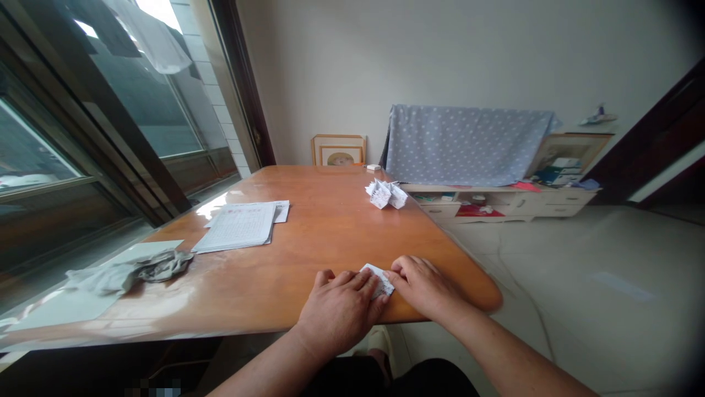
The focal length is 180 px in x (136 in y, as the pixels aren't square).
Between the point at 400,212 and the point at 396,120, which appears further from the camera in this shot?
the point at 396,120

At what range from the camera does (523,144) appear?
1518 millimetres

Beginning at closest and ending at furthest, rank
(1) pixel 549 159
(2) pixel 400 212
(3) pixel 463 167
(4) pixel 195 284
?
(4) pixel 195 284 → (2) pixel 400 212 → (3) pixel 463 167 → (1) pixel 549 159

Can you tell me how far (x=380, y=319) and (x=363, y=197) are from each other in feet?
1.757

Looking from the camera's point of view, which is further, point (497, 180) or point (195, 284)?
point (497, 180)

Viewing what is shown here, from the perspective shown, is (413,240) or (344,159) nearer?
(413,240)

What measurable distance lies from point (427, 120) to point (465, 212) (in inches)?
52.27

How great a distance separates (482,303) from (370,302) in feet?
0.668

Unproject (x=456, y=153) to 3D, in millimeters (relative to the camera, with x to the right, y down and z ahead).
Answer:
(886, -583, 1529)

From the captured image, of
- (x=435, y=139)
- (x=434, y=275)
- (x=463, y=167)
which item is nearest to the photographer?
(x=434, y=275)

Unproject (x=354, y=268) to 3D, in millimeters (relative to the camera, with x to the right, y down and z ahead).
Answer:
(1, 184, 374)

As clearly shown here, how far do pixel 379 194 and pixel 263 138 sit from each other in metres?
1.218

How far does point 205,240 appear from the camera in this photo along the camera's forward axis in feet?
1.459

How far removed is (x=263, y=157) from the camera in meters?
1.380

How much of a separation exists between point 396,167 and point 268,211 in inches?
48.16

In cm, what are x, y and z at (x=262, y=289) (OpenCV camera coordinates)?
(-17.0, 21.1, 32.7)

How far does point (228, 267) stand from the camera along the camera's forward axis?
374 mm

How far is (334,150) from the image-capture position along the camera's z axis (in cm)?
170.3

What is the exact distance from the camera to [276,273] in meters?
0.358

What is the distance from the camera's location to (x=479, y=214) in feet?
6.287

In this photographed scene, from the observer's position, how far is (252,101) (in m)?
1.154

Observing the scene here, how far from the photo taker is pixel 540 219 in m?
2.063

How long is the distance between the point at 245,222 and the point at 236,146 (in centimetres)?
127.4
